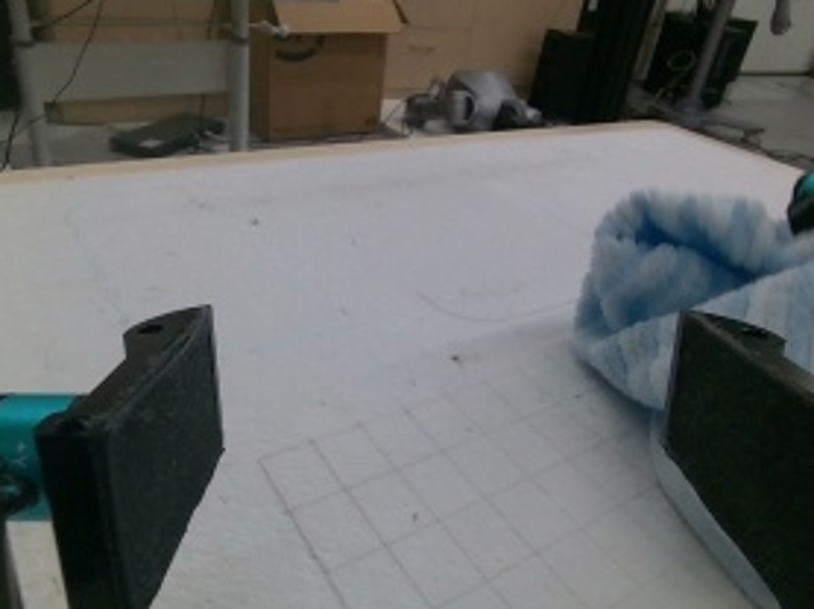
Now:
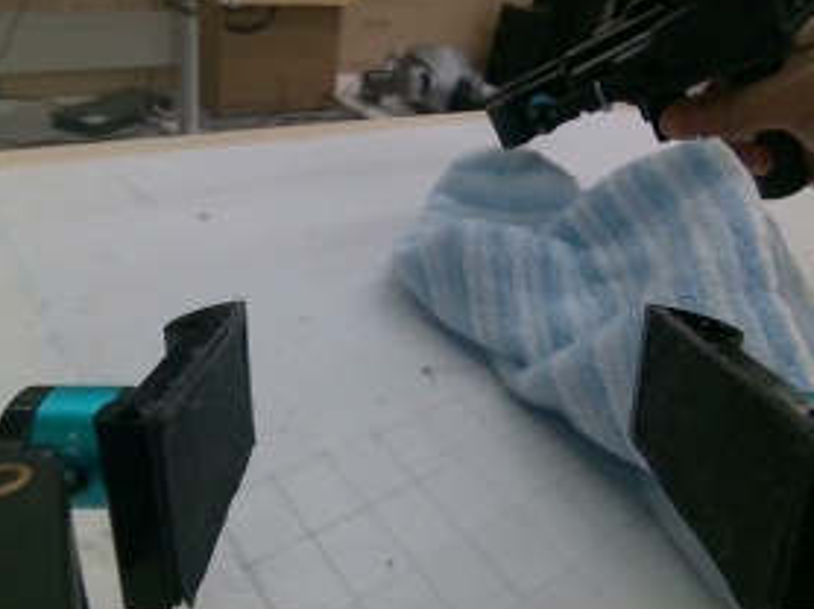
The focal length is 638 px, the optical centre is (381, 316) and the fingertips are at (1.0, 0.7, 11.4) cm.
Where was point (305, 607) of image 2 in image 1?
[339, 547]
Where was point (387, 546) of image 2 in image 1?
[414, 502]
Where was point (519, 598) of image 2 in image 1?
[531, 551]
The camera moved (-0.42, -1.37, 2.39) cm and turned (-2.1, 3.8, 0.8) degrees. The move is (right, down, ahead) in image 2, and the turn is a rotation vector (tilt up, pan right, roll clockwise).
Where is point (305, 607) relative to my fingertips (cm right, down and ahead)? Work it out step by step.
Same point in image 1: (339, 547)
Lens distortion: small
Corrected for the turn = (339, 547) rotated by (2.1, -3.8, -0.8) degrees = (300, 523)
Disparity in y = 523 - 607 = -84 px
Pixels from centre = 523 - 316 = 207 px
Depth = (focal length * move down - pixels from centre * move ahead) / disparity = (638 * (-1.37) - 207 * 2.39) / (-84) = (-874.06 - 494.73) / (-84) = -1368.79 / (-84) = 16.3 cm
Right of the camera = (x - centre x) * depth / focal length = (305 - 381) * 16.3 / 638 = -1.9 cm
Down from the camera = (y - centre y) * depth / focal length = (607 - 316) * 16.3 / 638 = 7.4 cm
Offset = (right, down, depth) - fingertips = (-1.9, 7.4, 16.3) - (1.0, 0.7, 11.4) = (-2.9, 6.7, 4.9) cm
Would the fingertips close on that exact spot? no
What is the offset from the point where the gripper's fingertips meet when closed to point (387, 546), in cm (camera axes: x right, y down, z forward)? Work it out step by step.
Same point in image 1: (414, 502)
Lens distortion: small
Corrected for the turn = (414, 502) rotated by (2.1, -3.8, -0.8) degrees = (374, 476)
Disparity in y = 476 - 546 = -70 px
Pixels from centre = 476 - 316 = 160 px
Depth = (focal length * move down - pixels from centre * move ahead) / disparity = (638 * (-1.37) - 160 * 2.39) / (-70) = (-874.06 - 382.4) / (-70) = -1256.46 / (-70) = 17.9 cm
Right of the camera = (x - centre x) * depth / focal length = (387 - 381) * 17.9 / 638 = 0.2 cm
Down from the camera = (y - centre y) * depth / focal length = (546 - 316) * 17.9 / 638 = 6.5 cm
Offset = (right, down, depth) - fingertips = (0.2, 6.5, 17.9) - (1.0, 0.7, 11.4) = (-0.8, 5.8, 6.5) cm
Would the fingertips close on that exact spot? no
